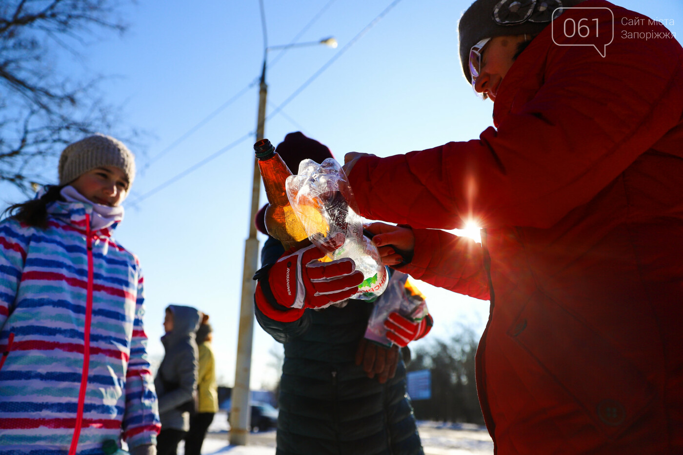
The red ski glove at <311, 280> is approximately 0.12 meters in width.
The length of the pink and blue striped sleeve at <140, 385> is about 0.46 meters.
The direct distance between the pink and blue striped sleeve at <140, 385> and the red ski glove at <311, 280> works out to 0.66 meters.
